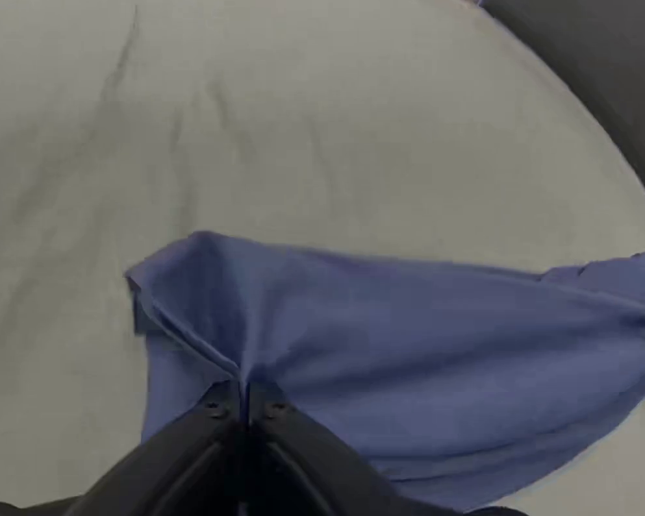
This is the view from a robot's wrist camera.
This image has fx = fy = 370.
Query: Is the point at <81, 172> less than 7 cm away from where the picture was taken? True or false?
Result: false
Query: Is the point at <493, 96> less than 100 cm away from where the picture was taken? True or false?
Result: true
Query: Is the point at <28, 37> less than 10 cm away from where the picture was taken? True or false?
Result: false
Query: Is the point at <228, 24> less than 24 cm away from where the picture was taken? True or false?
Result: false
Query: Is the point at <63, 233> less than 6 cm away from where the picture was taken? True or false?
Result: false
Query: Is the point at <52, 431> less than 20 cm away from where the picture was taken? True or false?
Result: true
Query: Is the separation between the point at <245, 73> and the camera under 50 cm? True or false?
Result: true
